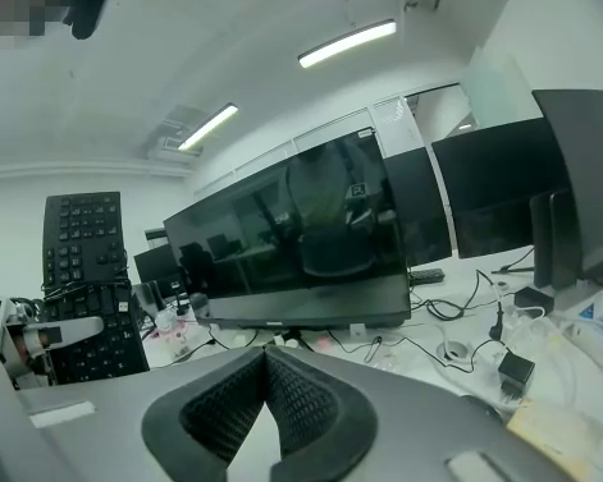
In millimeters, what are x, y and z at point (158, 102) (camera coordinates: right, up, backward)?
(-1962, 2054, -1970)

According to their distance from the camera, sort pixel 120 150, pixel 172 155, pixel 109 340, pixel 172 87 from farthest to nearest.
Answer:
pixel 172 155
pixel 120 150
pixel 172 87
pixel 109 340

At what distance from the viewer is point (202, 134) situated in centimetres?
242.1

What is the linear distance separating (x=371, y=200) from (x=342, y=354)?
0.360m

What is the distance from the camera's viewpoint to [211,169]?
3.342 m

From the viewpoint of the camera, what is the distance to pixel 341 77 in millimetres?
2382

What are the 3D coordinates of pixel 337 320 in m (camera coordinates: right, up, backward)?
(0.081, -0.170, -0.404)

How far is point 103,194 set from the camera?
0.681 ft

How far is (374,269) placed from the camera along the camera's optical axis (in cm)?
36.1

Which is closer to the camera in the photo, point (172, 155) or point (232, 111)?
point (232, 111)

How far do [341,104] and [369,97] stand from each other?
402mm

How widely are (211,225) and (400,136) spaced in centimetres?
281.1

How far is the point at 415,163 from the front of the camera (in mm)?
577

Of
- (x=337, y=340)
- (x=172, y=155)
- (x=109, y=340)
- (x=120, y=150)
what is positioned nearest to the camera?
(x=109, y=340)

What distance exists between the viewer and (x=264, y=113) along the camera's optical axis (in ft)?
9.277

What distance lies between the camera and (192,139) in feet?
7.958

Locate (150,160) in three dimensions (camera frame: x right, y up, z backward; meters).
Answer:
(-2.605, 1.482, -2.639)

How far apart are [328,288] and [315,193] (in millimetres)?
191

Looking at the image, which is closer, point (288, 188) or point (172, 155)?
point (288, 188)

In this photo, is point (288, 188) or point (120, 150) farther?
point (120, 150)

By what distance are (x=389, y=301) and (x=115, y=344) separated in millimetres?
459

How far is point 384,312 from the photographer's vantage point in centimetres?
37.0

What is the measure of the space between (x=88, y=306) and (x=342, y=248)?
422 millimetres
